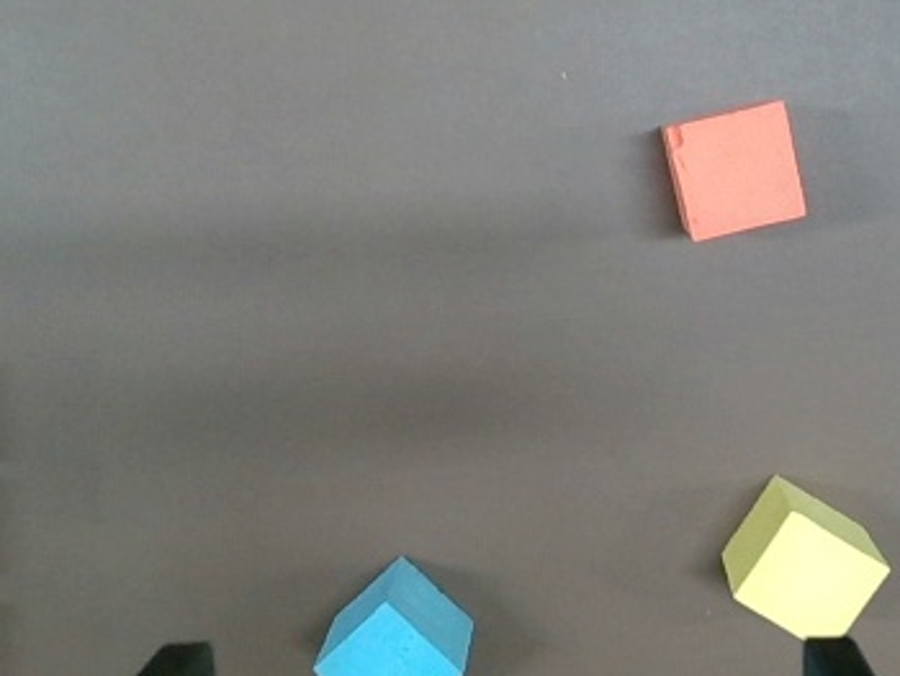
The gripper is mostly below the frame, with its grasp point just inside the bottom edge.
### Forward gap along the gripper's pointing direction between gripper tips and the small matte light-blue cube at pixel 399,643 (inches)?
I'd say 14.3 in.

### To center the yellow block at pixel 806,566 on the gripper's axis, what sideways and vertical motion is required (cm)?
Move the gripper 13.5 cm right and 13.1 cm down.

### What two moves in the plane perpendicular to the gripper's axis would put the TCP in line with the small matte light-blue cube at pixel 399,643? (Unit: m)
Shift 0.084 m left and 0.177 m down.

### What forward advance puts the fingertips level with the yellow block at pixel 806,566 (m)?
0.354 m more.

